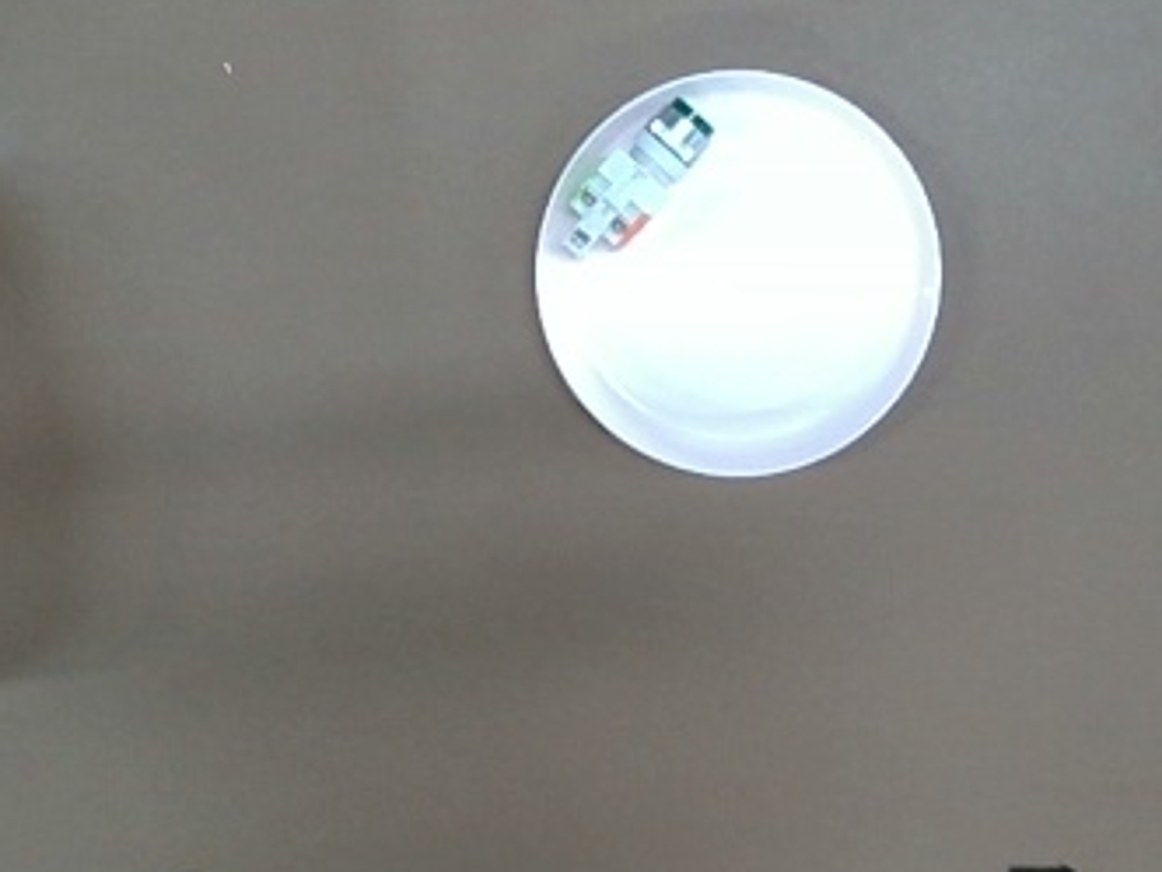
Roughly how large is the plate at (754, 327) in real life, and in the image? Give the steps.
Physical size: about 18.4 cm
Edges: (738, 71), (738, 474)
Size in pixels = 474 - 71 = 403 px
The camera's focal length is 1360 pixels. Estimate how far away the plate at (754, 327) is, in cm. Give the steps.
Depth = focal length * physical size / size in pixels = 1360 * 18.4 / 403 = 62.1 cm
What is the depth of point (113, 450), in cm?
65.9
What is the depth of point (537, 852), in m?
0.68
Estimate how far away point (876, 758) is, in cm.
66.5
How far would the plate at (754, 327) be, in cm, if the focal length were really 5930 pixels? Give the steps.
Depth = focal length * physical size / size in pixels = 5930 * 18.4 / 403 = 270.7 cm
